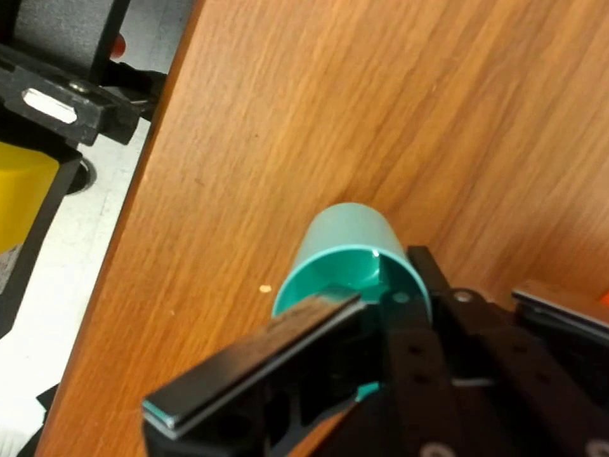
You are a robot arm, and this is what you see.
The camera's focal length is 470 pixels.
(1) Camera distance of the spot at pixel (239, 82)? Give it in mm. Digits only.
Solution: 197
(2) Looking at this photo, what's the depth of the spot at pixel (573, 302)? Give it in mm. Digits only.
Solution: 122
(3) Length of the straight line joining the spot at pixel (210, 56) and the spot at pixel (549, 245)? Give it in mm. Digits only.
Solution: 174
(4) Is it the case that the spot at pixel (210, 56) lies farther from the camera than the spot at pixel (465, 298)?
Solution: yep
